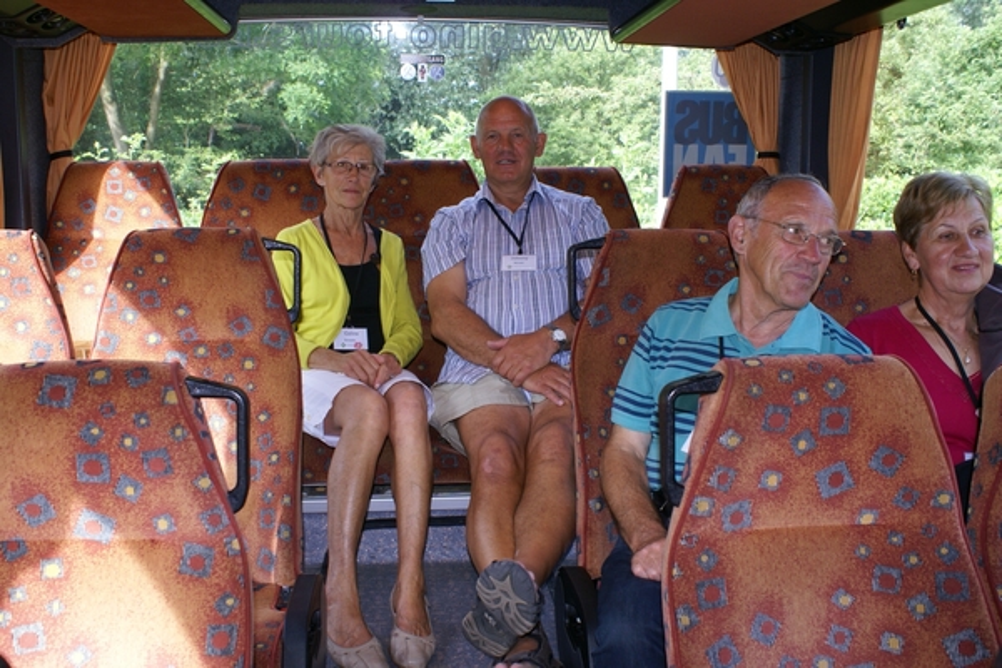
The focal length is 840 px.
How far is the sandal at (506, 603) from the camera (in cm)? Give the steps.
Edge pixels: (502, 559), (501, 658)
Actual span ≈ 17.0 cm
Apparent span = √((502 − 501)² + (658 − 559)²) = 99 px
Depth = focal length × actual span ÷ apparent span = 840 × 17.0 ÷ 99 = 144.2 cm
